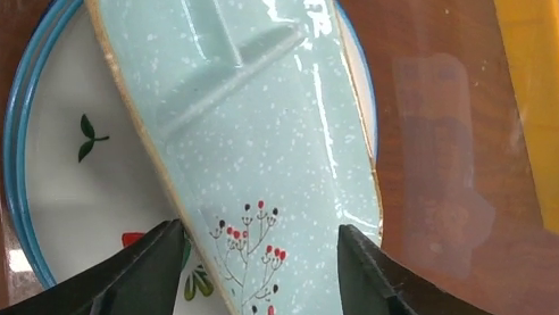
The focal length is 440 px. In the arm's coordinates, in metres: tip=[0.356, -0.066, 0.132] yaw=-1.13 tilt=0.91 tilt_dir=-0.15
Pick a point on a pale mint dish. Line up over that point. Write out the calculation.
Pale mint dish: pixel (211, 6)
Spot straight below the gripper: (200, 206)
Offset right in the image ≈ 0.008 m
Offset up in the image ≈ 0.082 m
Image right, in the arm's axes = (cos(yaw), sin(yaw)) = (cos(-1.13), sin(-1.13)) = (0.427, -0.904)
Image up, in the arm's axes = (-sin(yaw), cos(yaw)) = (0.904, 0.427)
Move = offset right × image right + offset up × image up = 0.008 × (0.427, -0.904) + 0.082 × (0.904, 0.427) = (0.078, 0.028) m
Target = tip + move = (0.356, -0.066) + (0.078, 0.028) = (0.434, -0.038) m
Distance to move = √(0.078² + 0.028²) = 0.083 m
Lined up to begin with (within 0.02 m)? 0.083 ≥ 0.02, so no
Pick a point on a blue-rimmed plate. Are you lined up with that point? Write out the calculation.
Blue-rimmed plate: pixel (85, 193)
Spot straight below the gripper: (200, 206)
Offset right in the image ≈ -0.039 m
Offset up in the image ≈ 0.006 m
Image right, in the arm's axes = (cos(yaw), sin(yaw)) = (cos(-1.13), sin(-1.13)) = (0.427, -0.904)
Image up, in the arm's axes = (-sin(yaw), cos(yaw)) = (0.904, 0.427)
Move = offset right × image right + offset up × image up = -0.039 × (0.427, -0.904) + 0.006 × (0.904, 0.427) = (-0.011, 0.038) m
Target = tip + move = (0.356, -0.066) + (-0.011, 0.038) = (0.345, -0.028) m
Distance to move = √((-0.011)² + 0.038²) = 0.040 m
Lined up (within 0.02 m)? 0.040 ≥ 0.02, so no
